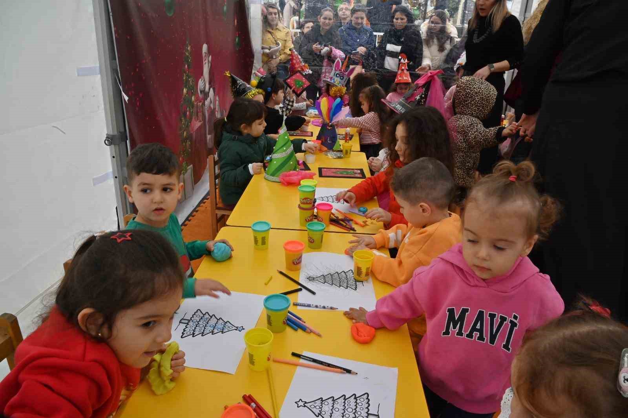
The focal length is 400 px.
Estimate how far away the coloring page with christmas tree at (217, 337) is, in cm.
137.3
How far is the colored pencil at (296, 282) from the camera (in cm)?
162.9
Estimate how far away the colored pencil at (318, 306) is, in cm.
149.3
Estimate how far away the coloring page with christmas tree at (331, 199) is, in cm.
264.7
